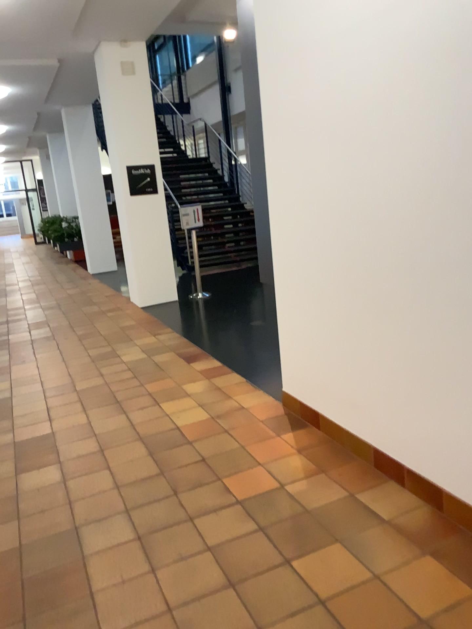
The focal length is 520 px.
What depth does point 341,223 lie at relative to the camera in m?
2.65

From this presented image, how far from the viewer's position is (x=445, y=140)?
1938mm

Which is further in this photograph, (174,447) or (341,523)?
(174,447)

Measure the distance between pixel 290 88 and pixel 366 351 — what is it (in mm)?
1498

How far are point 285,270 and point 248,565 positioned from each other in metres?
1.76

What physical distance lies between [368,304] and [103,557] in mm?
1691

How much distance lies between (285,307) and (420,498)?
4.61 ft

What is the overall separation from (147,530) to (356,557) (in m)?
0.96

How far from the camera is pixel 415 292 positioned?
2.25 meters

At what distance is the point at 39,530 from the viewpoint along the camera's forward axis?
2.53 metres

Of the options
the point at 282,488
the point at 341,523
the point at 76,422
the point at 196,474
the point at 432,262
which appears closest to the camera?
the point at 432,262

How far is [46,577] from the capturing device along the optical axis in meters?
2.19

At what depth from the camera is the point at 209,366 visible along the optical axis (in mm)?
4703

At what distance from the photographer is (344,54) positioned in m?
2.40

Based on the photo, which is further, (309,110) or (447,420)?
(309,110)

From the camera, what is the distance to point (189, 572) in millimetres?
2127

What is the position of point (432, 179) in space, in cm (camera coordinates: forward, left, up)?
(203, -78, 50)

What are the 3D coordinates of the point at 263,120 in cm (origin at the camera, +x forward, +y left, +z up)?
(318, -17, 115)

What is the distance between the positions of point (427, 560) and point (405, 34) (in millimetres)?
2075

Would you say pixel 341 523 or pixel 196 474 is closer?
pixel 341 523

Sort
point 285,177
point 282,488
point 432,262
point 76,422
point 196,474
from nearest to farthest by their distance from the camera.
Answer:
point 432,262, point 282,488, point 196,474, point 285,177, point 76,422

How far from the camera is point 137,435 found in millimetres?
3453

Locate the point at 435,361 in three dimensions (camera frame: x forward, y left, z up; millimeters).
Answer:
(2213, -856, -229)
